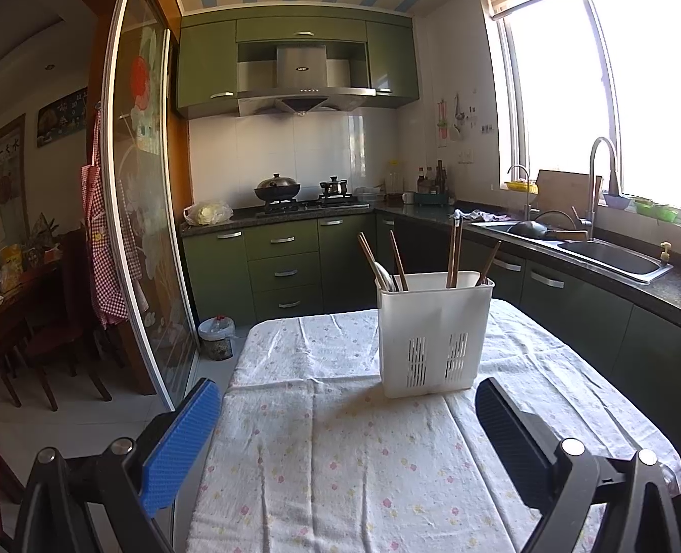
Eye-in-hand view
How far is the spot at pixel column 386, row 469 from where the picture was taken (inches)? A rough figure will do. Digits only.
11
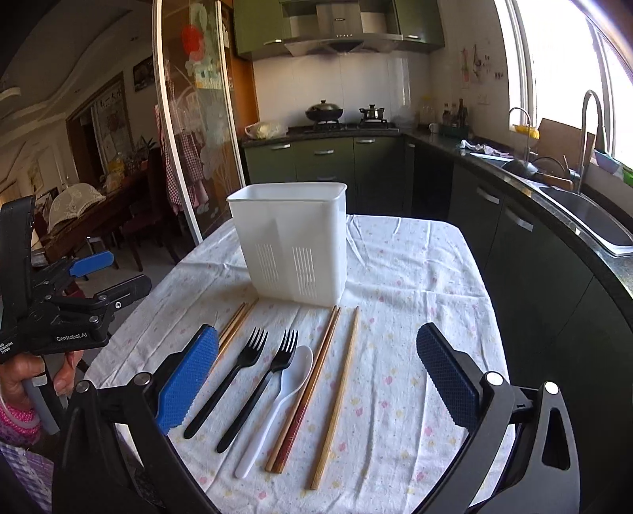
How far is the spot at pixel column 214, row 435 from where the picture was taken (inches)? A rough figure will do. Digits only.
7
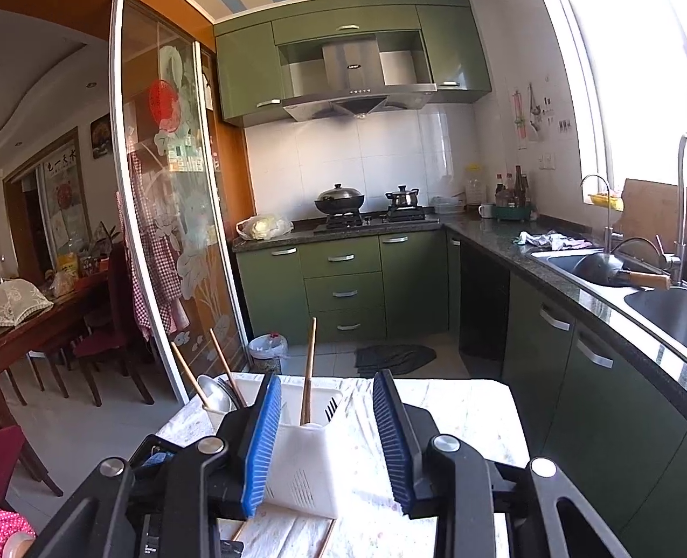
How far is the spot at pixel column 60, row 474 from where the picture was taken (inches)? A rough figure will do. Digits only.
40
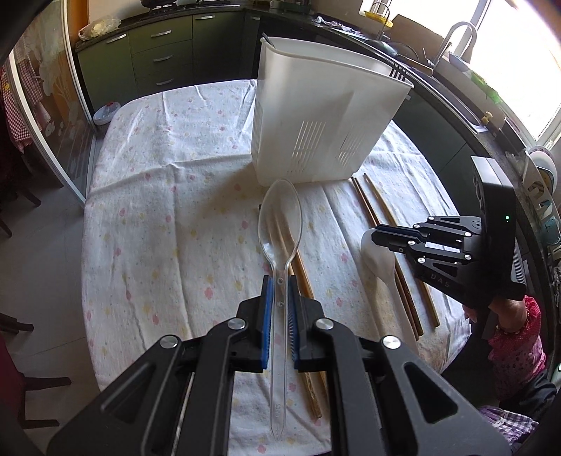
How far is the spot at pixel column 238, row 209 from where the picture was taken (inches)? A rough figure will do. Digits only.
9
